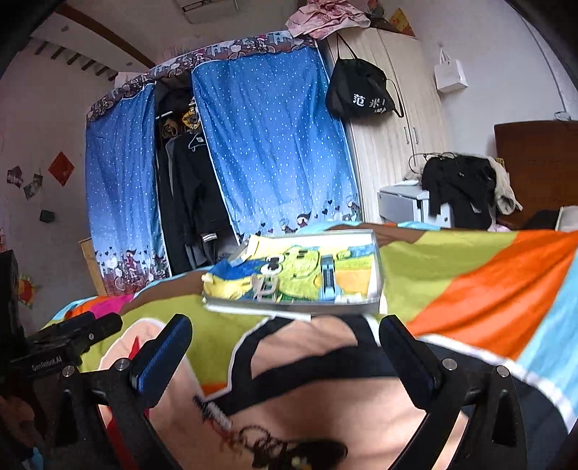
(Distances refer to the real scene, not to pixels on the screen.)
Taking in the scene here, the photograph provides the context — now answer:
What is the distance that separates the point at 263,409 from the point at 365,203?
109.8cm

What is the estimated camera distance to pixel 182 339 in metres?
0.089

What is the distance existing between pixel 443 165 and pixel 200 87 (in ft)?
4.031

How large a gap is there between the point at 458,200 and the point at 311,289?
0.684 meters

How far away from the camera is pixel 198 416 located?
240 mm

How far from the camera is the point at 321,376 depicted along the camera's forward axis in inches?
10.56

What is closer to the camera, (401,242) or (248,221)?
(401,242)

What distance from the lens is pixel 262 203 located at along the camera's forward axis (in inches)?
43.77

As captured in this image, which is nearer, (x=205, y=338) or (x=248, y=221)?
(x=205, y=338)

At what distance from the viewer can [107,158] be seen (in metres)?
0.982

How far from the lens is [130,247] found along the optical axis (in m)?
1.102

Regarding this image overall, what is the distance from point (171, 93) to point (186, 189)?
63.0 cm

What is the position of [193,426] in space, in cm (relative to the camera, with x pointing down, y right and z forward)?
(28.6, -14.6, 22.2)

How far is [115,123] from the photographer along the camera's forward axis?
3.062ft

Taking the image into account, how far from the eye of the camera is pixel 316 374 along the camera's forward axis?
0.274m

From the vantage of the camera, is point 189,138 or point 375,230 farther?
point 189,138

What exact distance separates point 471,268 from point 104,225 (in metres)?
1.710

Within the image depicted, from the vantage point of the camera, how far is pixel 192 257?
1204mm

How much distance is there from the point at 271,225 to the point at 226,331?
2.640 ft

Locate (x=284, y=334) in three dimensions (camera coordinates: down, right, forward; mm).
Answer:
(171, -7, 358)

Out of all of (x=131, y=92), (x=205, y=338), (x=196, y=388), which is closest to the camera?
(x=196, y=388)

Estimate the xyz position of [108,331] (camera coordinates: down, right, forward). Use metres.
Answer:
(0.078, -0.152, 0.129)

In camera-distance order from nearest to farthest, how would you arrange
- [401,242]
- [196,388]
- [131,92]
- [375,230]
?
[196,388] → [401,242] → [375,230] → [131,92]
